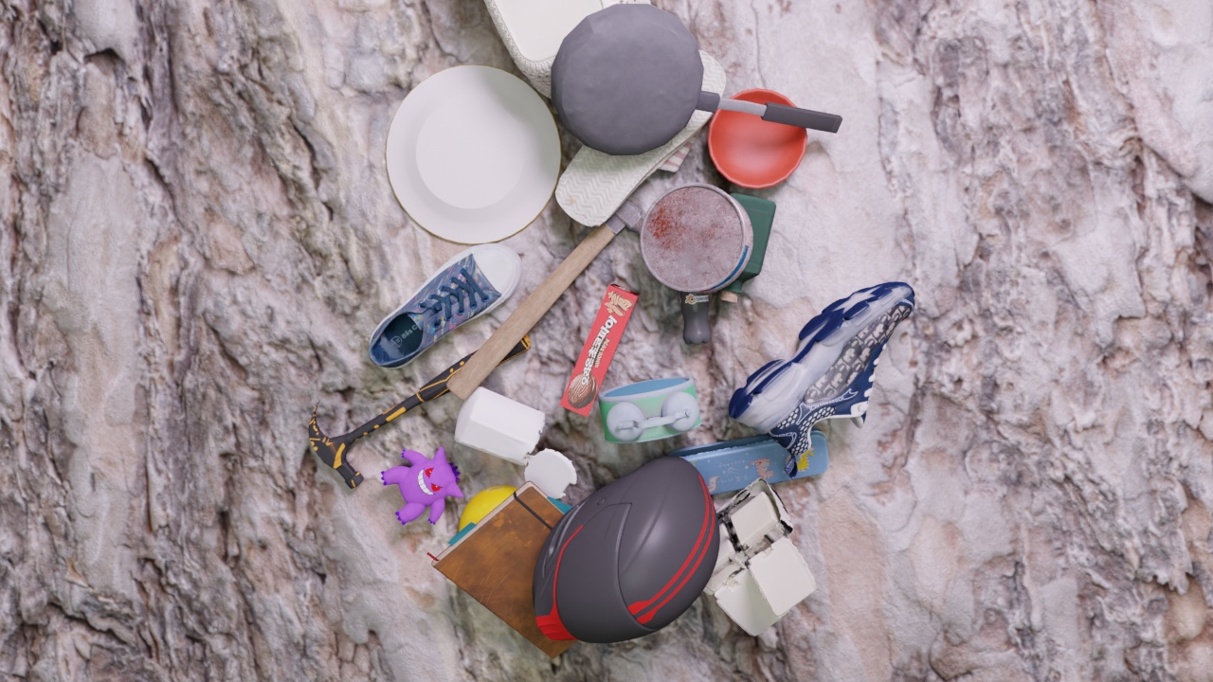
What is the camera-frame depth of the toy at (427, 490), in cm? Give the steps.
Edges: (381, 477), (458, 477)
Real span across the line of sight ≈ 10.1 cm
Apparent span = 458 - 381 = 77 px
Focal length ≈ 870 px
Depth = focal length * real span / apparent span = 870 * 10.1 / 77 = 114.1 cm
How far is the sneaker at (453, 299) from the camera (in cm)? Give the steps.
Edges: (368, 350), (518, 258)
Real span across the line of sight ≈ 22.5 cm
Apparent span = sqrt((518 - 368)^2 + (350 - 258)^2) = 176 px
Depth = focal length * real span / apparent span = 870 * 22.5 / 176 = 111.2 cm
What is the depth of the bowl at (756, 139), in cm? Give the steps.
Edges: (707, 138), (807, 138)
Real span across the line of sight ≈ 12.5 cm
Apparent span = 807 - 707 = 100 px
Depth = focal length * real span / apparent span = 870 * 12.5 / 100 = 108.8 cm
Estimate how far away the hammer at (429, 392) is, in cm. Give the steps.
Edges: (345, 481), (527, 336)
Real span across the line of sight ≈ 30.5 cm
Apparent span = sqrt((527 - 345)^2 + (481 - 336)^2) = 233 px
Depth = focal length * real span / apparent span = 870 * 30.5 / 233 = 113.9 cm
